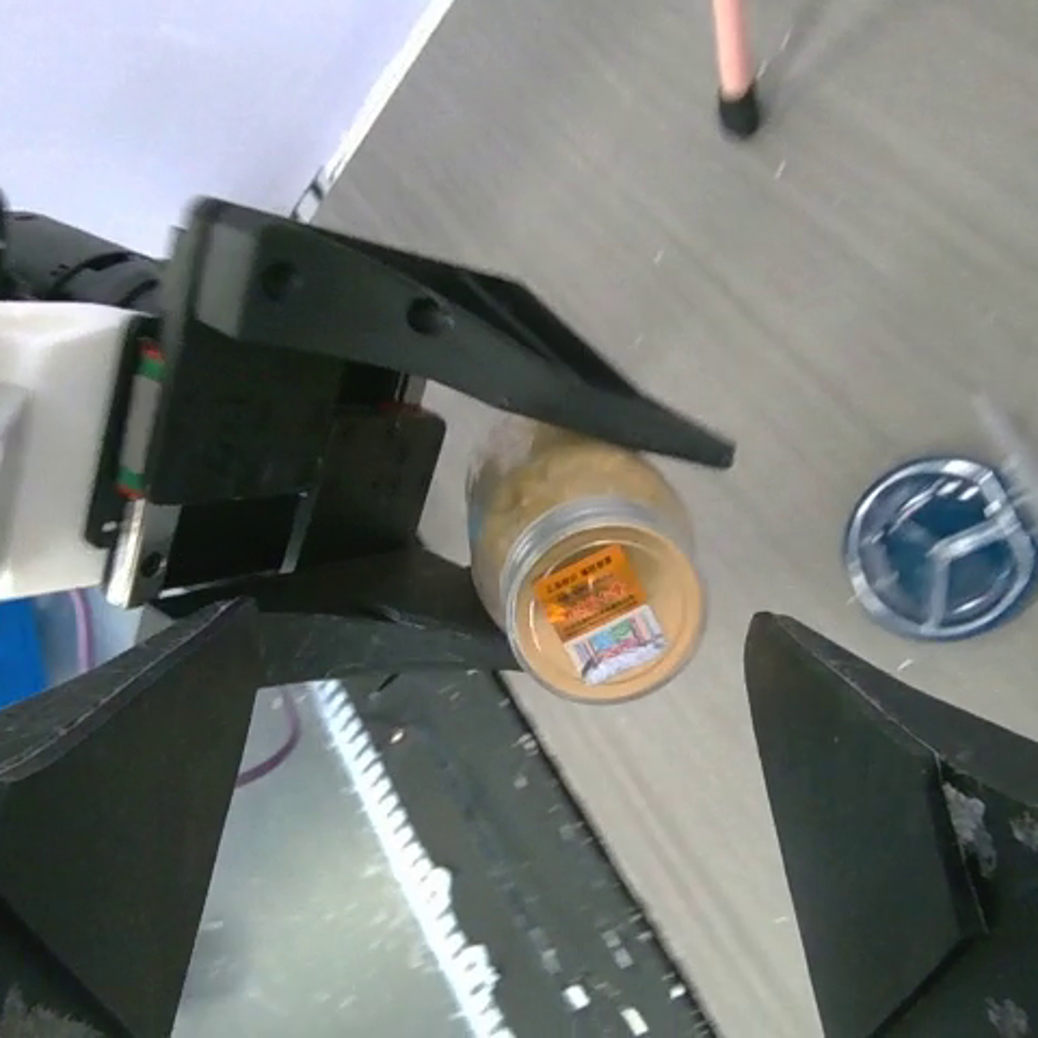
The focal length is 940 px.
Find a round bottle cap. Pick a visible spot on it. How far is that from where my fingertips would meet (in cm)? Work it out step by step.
Where the fingertips would meet: at (494, 628), depth ≈ 14.9 cm
Round bottle cap: at (943, 556), depth ≈ 37.5 cm
Ahead = object depth - fingertip depth = 37.5 - 14.9 = 22.6 cm
Right of the fingertips ≈ 17.6 cm
Down from the fingertips ≈ -0.3 cm
Distance = sqrt(ahead^2 + right^2 + down^2) = sqrt(22.6^2 + 17.6^2 + (-0.3)^2) = 28.6 cm
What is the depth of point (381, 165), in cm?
64.1
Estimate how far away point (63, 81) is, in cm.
61.4
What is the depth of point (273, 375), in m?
0.198
